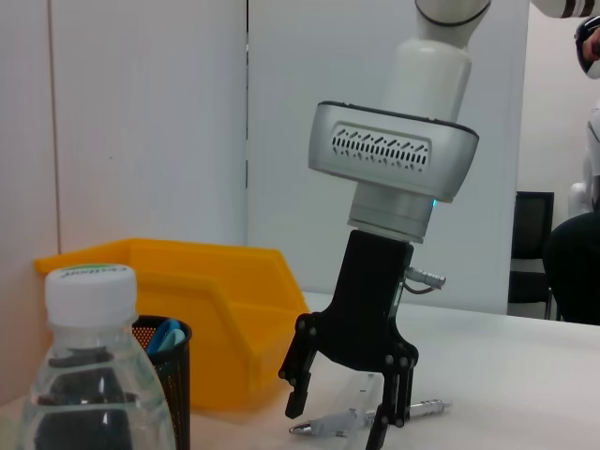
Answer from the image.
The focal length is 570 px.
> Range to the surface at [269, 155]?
35.1 inches
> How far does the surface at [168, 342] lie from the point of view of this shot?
14.6 inches
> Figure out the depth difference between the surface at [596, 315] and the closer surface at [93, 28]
23.9 inches
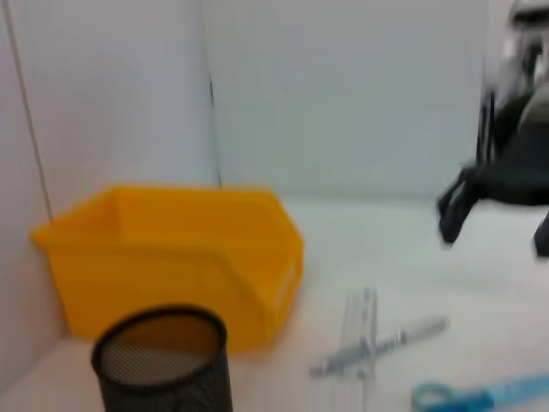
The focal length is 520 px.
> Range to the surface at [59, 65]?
19.5 inches
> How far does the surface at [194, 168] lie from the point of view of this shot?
31.2 inches
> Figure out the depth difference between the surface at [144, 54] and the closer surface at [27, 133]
7.1 inches
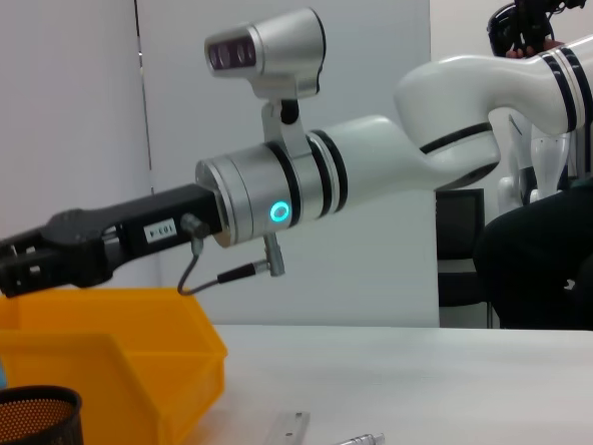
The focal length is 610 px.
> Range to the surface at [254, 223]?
16.4 inches
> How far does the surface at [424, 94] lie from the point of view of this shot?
18.9 inches
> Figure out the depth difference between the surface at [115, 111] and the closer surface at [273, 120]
14.9 inches
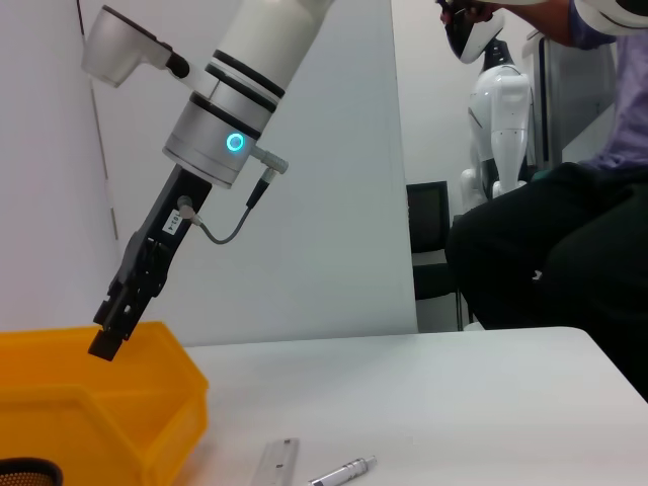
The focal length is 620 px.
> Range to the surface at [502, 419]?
21.7 inches
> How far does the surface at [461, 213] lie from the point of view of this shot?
109.5 inches
